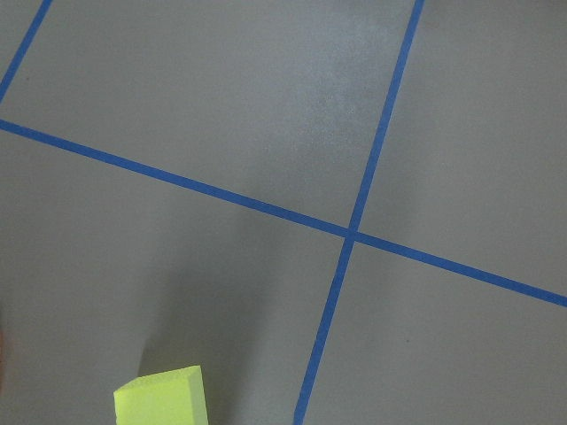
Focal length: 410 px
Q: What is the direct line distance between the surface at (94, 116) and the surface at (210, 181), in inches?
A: 5.7 in
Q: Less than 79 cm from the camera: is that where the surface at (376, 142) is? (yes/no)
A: yes
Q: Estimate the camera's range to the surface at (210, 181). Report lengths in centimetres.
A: 42.3 cm
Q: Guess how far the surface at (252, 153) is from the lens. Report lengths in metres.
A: 0.431 m
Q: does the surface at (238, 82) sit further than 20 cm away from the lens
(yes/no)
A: yes
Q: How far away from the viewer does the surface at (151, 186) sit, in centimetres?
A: 42.1 cm
